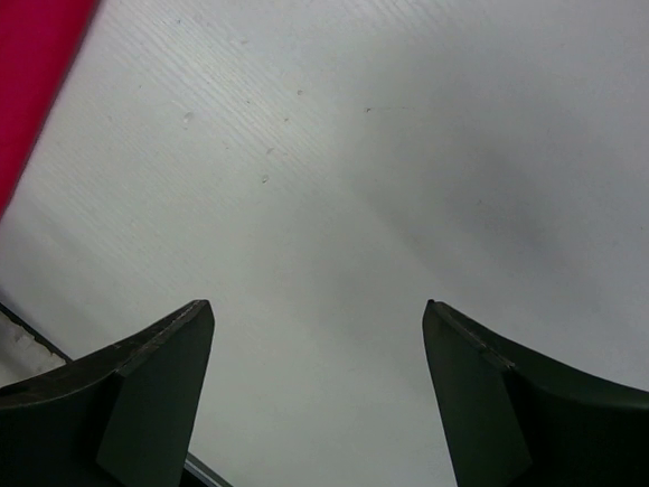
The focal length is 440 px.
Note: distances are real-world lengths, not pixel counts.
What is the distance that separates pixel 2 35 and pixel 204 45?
0.11m

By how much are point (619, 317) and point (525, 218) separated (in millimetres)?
82

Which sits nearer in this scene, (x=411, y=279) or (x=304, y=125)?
(x=304, y=125)

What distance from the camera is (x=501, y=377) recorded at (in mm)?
84

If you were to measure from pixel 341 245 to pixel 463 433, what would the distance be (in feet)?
0.52

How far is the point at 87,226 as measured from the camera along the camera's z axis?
277mm

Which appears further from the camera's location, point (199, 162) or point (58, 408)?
point (199, 162)

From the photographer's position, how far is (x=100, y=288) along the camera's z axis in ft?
0.97

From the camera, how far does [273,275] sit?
27.1 cm

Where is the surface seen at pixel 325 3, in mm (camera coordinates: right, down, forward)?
(0, -112, 206)

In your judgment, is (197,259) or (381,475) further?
(381,475)

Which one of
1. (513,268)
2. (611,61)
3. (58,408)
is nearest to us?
(58,408)

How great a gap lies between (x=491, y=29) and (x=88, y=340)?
32.4 centimetres

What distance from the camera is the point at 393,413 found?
11.94 inches

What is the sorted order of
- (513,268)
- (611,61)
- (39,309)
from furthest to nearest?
1. (39,309)
2. (513,268)
3. (611,61)

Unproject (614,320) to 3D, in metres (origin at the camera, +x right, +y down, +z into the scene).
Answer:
(0.164, 0.044, 0.249)

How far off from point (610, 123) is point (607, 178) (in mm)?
27

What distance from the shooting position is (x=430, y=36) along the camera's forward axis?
205mm

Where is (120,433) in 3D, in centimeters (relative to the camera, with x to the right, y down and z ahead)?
(-3.9, 3.6, 8.2)

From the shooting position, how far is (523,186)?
226mm

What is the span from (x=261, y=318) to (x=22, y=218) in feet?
0.56

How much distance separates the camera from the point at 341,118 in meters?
0.23

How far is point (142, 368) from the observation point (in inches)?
3.61
